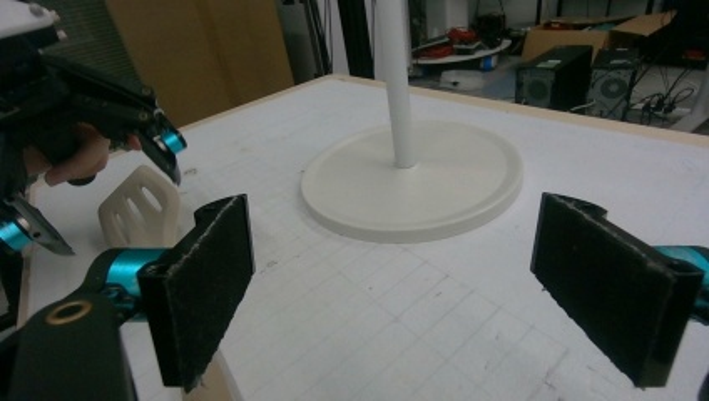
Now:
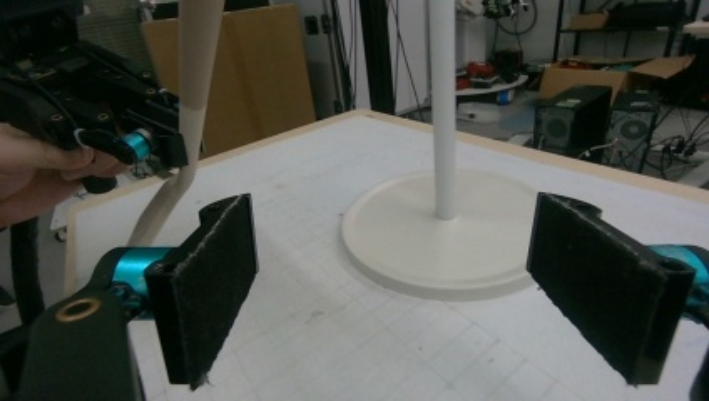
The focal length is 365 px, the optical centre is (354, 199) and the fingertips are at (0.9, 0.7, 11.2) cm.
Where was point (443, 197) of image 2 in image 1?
[402, 148]
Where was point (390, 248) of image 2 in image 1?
[347, 197]
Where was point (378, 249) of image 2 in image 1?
[336, 200]
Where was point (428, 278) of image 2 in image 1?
[384, 223]
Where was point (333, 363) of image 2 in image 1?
[284, 307]
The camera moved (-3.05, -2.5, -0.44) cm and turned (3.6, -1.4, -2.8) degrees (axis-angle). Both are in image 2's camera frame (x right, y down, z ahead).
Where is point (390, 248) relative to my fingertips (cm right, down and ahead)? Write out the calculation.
In image 1: (347, 197)
Lens distortion: small
With the camera's turn undone = (347, 197) rotated by (-3.6, 1.4, 2.8) degrees = (355, 220)
Disparity in x = 355 - 390 = -35 px
Pixels from centre = 355 - 354 = 1 px
Depth = (focal length × move right - pixels from centre × move ahead) / disparity = (365 × (-3.05) - 1 × (-0.44)) / (-35) = (-1113.25 - (-0.44)) / (-35) = -1112.81 / (-35) = 31.8 cm
Right of the camera = (x - centre x) × depth / focal length = (390 - 354) × 31.8 / 365 = 3.1 cm
Down from the camera = (y - centre y) × depth / focal length = (248 - 199) × 31.8 / 365 = 4.3 cm
From the fingertips = (right, down, depth) - fingertips = (3.1, 4.3, 31.8) - (0.9, 0.7, 11.2) = (2.2, 3.6, 20.6) cm
Between the fingers? no
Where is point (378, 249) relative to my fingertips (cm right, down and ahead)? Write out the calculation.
In image 1: (336, 200)
Lens distortion: small
With the camera's turn undone = (336, 200) rotated by (-3.6, 1.4, 2.8) degrees = (344, 222)
Disparity in x = 344 - 378 = -34 px
Pixels from centre = 344 - 354 = -10 px
Depth = (focal length × move right - pixels from centre × move ahead) / disparity = (365 × (-3.05) - (-10) × (-0.44)) / (-34) = (-1113.25 - 4.4) / (-34) = -1117.65 / (-34) = 32.9 cm
Right of the camera = (x - centre x) × depth / focal length = (378 - 354) × 32.9 / 365 = 2.2 cm
Down from the camera = (y - centre y) × depth / focal length = (249 - 199) × 32.9 / 365 = 4.5 cm
From the fingertips = (right, down, depth) - fingertips = (2.2, 4.5, 32.9) - (0.9, 0.7, 11.2) = (1.3, 3.8, 21.7) cm
Between the fingers? no
